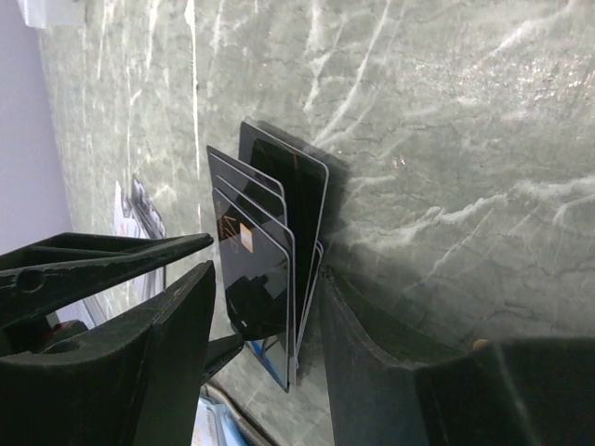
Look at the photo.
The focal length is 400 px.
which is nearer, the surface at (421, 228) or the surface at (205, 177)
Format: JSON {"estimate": "surface at (421, 228)"}
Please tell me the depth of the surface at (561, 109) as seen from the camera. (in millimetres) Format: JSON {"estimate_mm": 84}
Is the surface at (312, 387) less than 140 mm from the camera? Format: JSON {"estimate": false}
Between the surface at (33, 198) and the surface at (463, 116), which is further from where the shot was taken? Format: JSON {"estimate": "surface at (33, 198)"}
